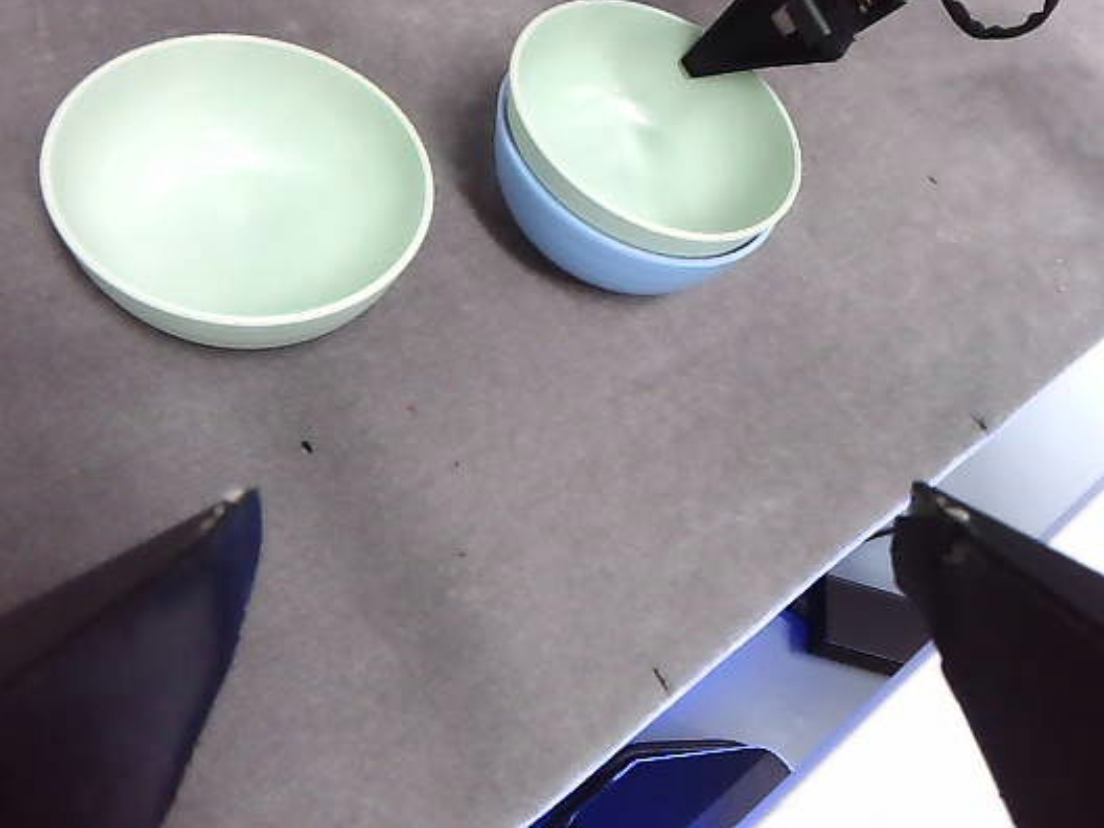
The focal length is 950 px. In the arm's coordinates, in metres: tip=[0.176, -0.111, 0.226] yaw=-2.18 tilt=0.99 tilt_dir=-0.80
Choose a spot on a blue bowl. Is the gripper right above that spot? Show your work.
Blue bowl: at (538, 214)
Where the gripper would land: (401, 788)
Gap right in the picture ≈ 0.030 m
Gap up in the picture ≈ 0.211 m
Picture right, in the arm's axes = (cos(yaw), sin(yaw)) = (cos(-2.18), sin(-2.18)) = (-0.572, -0.820)
Picture up, in the arm's axes = (-sin(yaw), cos(yaw)) = (0.820, -0.572)
Move = gap right × picture right + gap up × picture up = 0.030 × (-0.572, -0.820) + 0.211 × (0.820, -0.572) = (0.156, -0.145) m
Goal = tip + move = (0.176, -0.111) + (0.156, -0.145) = (0.332, -0.256) m
Length of the move = √(0.156² + (-0.145)²) = 0.213 m
Lined up (within 0.02 m)? 0.213 ≥ 0.02, so no
